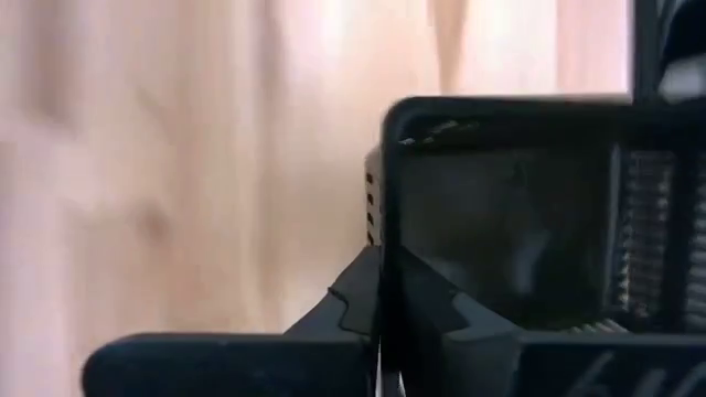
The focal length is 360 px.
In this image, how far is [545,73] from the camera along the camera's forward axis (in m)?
0.213

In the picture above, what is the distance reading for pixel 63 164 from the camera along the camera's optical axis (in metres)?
0.168

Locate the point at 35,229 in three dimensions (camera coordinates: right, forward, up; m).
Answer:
(-0.150, 0.166, -0.014)

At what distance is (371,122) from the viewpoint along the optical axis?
7.65 inches

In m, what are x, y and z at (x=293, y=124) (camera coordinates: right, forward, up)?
(-0.032, 0.187, 0.040)

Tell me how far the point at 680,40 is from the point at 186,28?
0.952 feet

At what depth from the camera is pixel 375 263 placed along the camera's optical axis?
0.090 metres

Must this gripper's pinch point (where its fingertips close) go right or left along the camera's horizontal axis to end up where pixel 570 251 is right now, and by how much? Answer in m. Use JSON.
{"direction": "right", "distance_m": 0.103}

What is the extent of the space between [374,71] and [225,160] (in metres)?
0.092

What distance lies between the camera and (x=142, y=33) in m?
0.172

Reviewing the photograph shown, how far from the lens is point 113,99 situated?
171 mm

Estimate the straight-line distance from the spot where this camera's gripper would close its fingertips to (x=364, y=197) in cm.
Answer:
8.8

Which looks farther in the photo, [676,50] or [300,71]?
[676,50]

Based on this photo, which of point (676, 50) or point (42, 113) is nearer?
point (42, 113)

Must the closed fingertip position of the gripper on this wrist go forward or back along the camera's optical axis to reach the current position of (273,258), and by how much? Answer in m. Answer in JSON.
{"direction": "forward", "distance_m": 0.077}

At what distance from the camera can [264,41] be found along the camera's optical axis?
0.183 metres

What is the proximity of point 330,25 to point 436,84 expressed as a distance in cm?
6.6

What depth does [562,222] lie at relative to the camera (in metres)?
0.184

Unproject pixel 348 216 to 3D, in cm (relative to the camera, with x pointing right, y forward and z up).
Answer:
(-0.4, 19.3, -0.8)

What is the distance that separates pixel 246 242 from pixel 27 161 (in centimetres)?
10.7

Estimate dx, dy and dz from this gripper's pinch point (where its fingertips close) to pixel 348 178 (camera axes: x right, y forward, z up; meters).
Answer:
(-0.014, 0.083, 0.032)

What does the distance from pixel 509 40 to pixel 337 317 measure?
207mm

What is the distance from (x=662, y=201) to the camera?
0.176 m

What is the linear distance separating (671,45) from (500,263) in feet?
0.603
